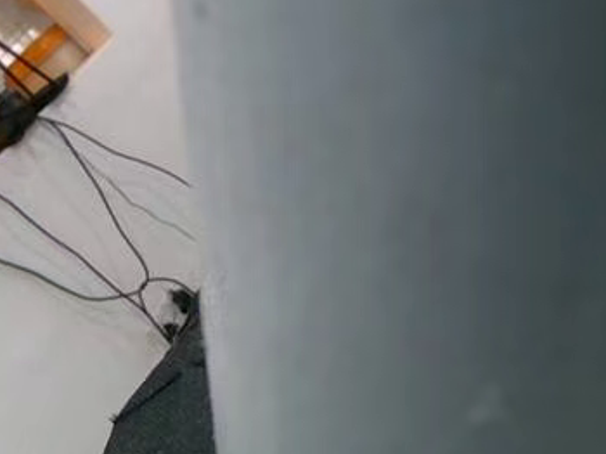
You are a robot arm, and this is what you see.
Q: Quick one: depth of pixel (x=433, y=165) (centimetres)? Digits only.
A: 4.3
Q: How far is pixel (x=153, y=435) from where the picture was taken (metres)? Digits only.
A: 0.074
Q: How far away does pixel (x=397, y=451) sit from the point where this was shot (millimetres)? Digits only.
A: 53
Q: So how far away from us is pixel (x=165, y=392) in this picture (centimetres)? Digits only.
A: 8.2
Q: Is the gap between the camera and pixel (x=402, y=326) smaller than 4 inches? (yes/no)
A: yes
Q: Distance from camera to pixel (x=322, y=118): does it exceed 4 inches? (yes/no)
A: no
